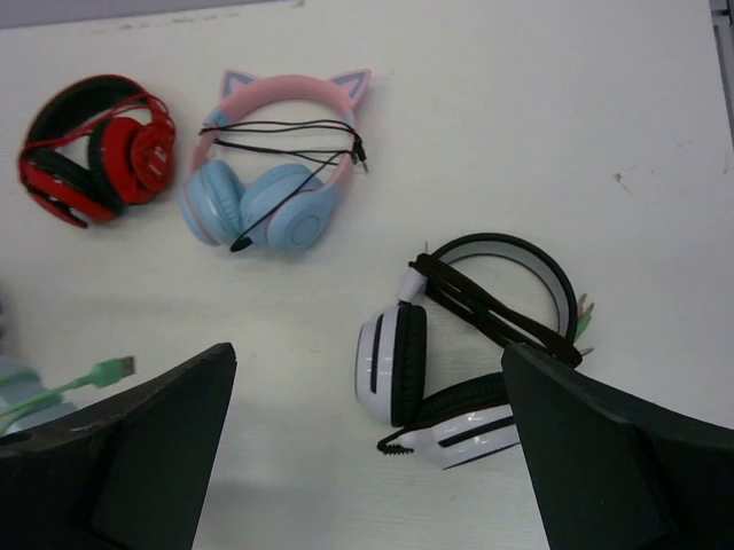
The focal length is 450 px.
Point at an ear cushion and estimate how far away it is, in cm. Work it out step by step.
Position in the image: (408, 360)
Opposite edges: (406, 423), (412, 304)
Size in the image = sqrt((412 - 406)^2 + (423 - 304)^2) = 119 px
Real size: about 9.0 cm
Depth = focal length * real size / size in the image = 450 * 9.0 / 119 = 34.0 cm
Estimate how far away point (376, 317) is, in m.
0.364
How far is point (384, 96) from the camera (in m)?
0.489
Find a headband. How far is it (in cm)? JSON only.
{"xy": [246, 92], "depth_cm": 48.8}
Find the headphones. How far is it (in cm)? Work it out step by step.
Position in the image: (129, 151)
Opposite edges: (23, 185), (168, 114)
Size in the image = sqrt((168 - 23)^2 + (185 - 114)^2) = 161 px
Real size: about 15.8 cm
Depth = focal length * real size / size in the image = 450 * 15.8 / 161 = 44.2 cm
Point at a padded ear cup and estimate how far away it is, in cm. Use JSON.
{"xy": [483, 392], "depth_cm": 31.6}
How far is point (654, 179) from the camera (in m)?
0.426
